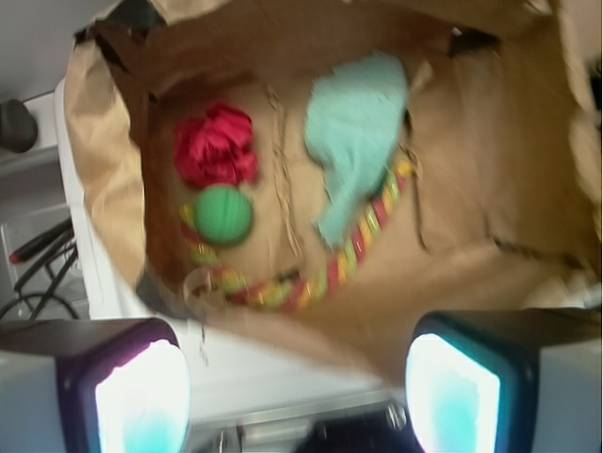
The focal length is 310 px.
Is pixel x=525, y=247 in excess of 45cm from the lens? No.
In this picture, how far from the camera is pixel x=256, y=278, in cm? That's 24cm.
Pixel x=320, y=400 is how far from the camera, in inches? Close to 10in.
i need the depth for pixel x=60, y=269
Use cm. That's 32cm.
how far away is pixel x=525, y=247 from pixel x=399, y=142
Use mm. Approximately 121mm.
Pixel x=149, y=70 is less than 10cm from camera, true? No.
